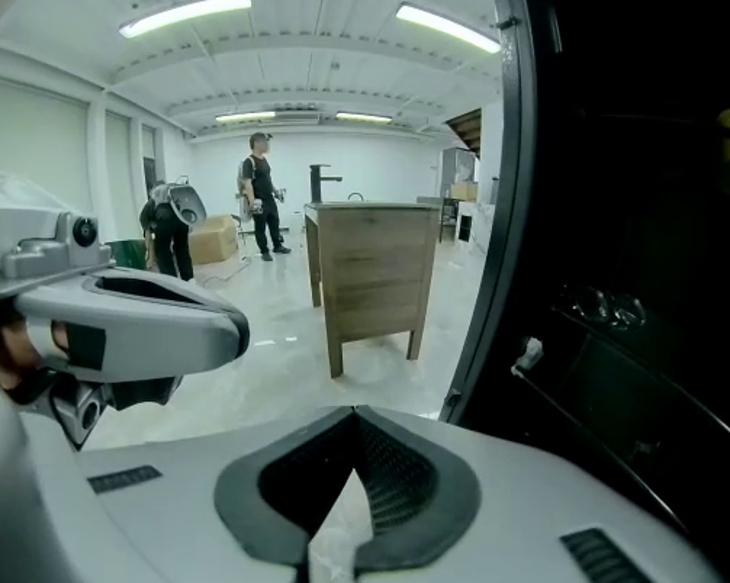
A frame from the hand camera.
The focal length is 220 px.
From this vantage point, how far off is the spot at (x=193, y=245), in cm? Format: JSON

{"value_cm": 265.0}

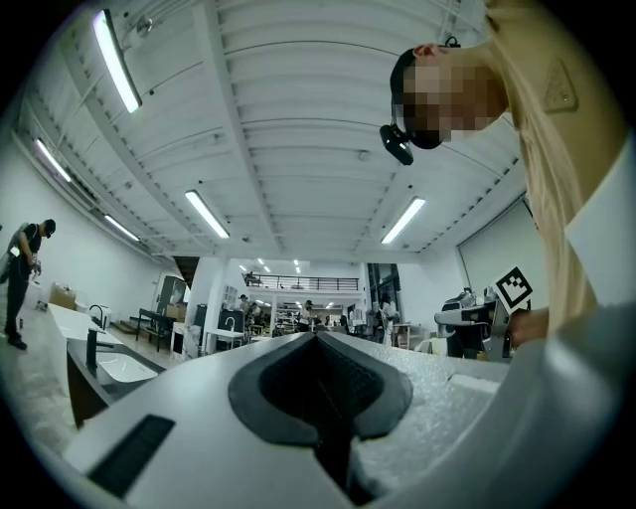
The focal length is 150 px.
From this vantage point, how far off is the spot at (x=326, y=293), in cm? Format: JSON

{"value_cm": 481.2}

